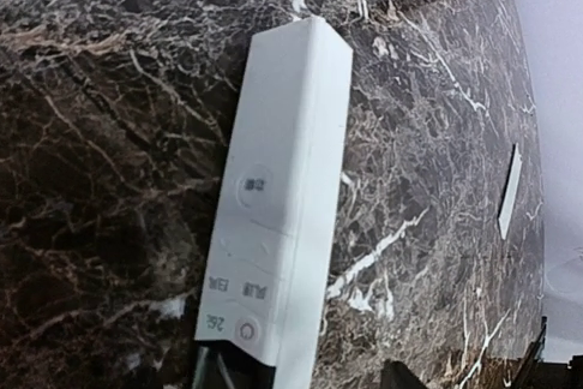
> sideways offset the flat white cover strip at column 510, row 192 vs gripper
Right by 267 mm
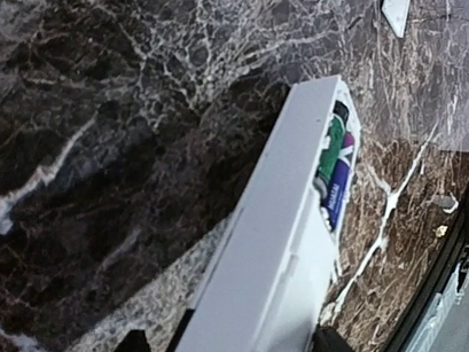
> sideways offset the batteries at column 329, row 165 vs gripper
Right by 31 mm
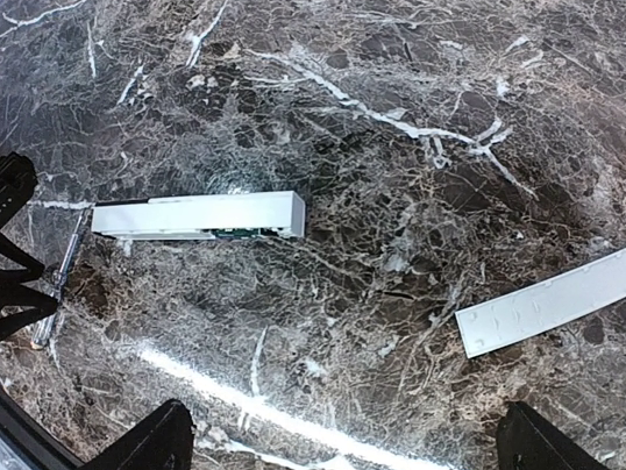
> sideways offset the flat white cover strip at column 562, row 294 vs gripper
Right by 130 mm
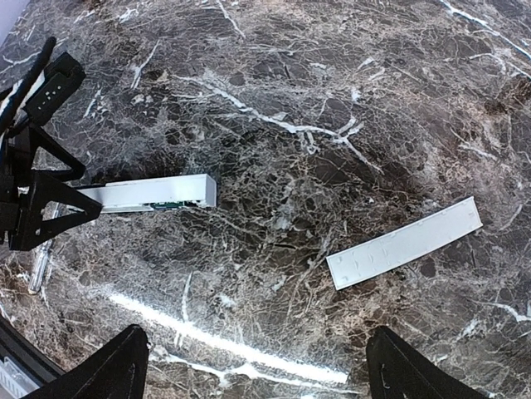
> sideways offset the flat white cover strip at column 405, row 242 vs gripper
Right by 122 mm
